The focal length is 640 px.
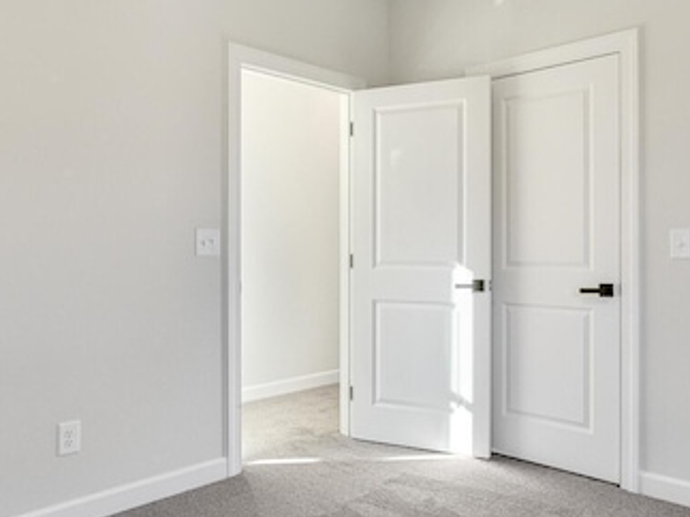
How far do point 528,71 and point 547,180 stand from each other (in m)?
0.57

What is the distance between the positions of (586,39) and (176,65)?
1.91 metres

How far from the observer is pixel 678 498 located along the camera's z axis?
2.71 metres

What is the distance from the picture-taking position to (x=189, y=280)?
2.91 meters

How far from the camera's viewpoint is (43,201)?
2.46m

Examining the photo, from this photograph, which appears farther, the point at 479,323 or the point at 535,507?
the point at 479,323

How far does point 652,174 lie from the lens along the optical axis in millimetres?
2789

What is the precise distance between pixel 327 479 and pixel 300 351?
6.87ft

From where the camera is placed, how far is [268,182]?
4882 millimetres

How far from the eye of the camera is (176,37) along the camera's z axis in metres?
2.84

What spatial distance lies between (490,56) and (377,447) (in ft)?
7.24

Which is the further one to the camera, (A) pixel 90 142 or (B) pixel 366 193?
(B) pixel 366 193

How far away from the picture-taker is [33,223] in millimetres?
2428

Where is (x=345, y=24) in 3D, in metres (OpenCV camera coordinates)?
(0.00, -1.33, 3.62)

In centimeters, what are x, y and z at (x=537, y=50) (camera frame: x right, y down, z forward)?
(97, -105, 319)

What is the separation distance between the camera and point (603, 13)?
293 cm

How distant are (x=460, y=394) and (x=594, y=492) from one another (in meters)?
0.81

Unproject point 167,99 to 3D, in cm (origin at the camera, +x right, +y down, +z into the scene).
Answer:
(-78, -70, 281)

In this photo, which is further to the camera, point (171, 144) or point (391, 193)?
point (391, 193)

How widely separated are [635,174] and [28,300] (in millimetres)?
2568

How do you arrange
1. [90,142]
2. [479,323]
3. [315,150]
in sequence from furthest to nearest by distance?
[315,150] → [479,323] → [90,142]

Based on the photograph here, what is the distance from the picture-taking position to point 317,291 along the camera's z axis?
5229mm

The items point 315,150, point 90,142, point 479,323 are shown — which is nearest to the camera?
point 90,142
